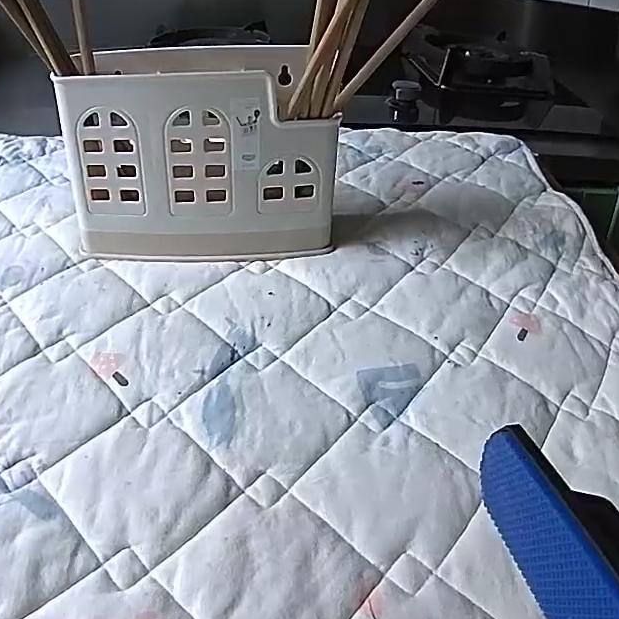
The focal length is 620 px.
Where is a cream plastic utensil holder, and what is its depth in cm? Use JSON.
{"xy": [182, 152], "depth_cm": 41.4}
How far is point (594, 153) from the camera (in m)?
0.694
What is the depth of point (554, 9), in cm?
104.4
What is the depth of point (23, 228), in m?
0.511
